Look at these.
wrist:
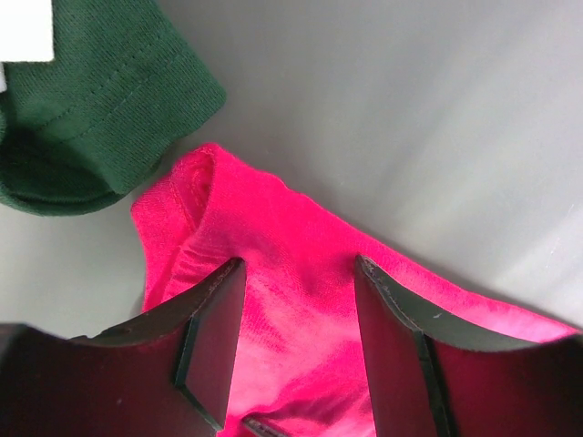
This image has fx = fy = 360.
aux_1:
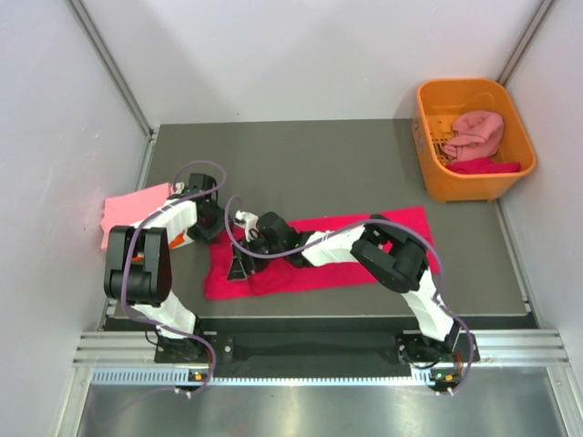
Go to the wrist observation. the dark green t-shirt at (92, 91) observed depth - 0.08 m
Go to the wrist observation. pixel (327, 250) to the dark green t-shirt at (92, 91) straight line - 0.10 m
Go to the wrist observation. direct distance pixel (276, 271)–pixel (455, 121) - 0.09 m
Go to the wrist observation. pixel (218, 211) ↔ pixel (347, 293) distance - 0.08 m
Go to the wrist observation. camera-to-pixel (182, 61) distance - 0.09 m
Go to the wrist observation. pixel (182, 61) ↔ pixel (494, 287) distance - 0.20 m
